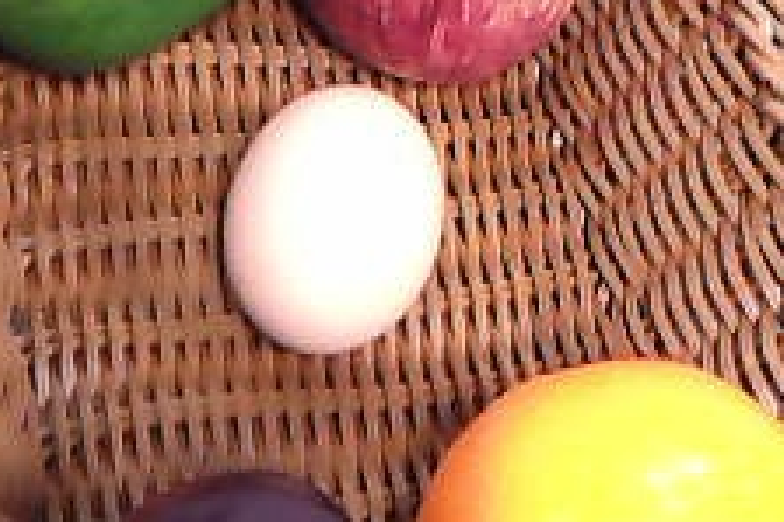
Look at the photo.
Width of the egg @ (x=337, y=183) greater than 3 cm? (Y/N) Y
camera to the egg @ (x=337, y=183) distance pls
[cm] roughly 30.8 cm
